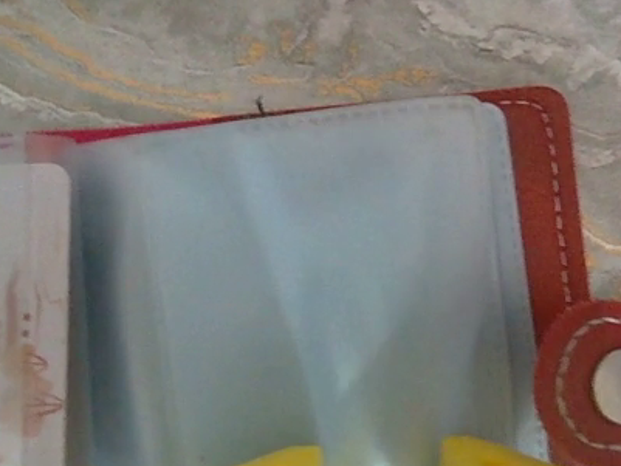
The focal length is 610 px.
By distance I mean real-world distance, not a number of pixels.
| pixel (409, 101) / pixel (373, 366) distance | 0.041 m. |
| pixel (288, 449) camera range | 0.088 m. |
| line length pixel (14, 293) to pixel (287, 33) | 0.058 m. |
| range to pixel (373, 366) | 0.090 m. |
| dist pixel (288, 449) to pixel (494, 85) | 0.068 m. |
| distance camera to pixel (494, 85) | 0.101 m. |
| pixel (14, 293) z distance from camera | 0.088 m. |
